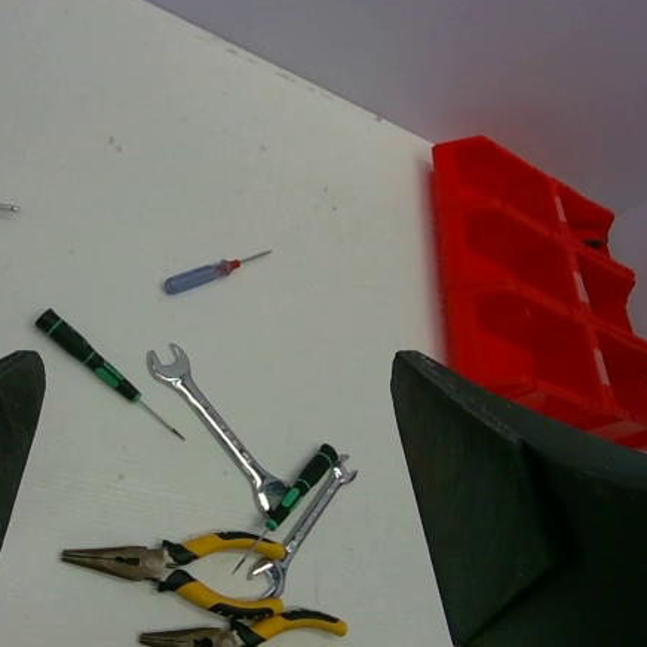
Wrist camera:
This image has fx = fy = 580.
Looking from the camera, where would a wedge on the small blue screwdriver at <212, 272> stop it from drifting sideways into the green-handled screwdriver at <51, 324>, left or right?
left
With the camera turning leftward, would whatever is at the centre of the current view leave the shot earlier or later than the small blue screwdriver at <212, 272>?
earlier
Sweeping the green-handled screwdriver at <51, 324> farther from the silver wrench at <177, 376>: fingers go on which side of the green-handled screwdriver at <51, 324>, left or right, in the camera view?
right
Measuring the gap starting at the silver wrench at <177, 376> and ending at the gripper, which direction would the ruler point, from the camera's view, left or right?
right
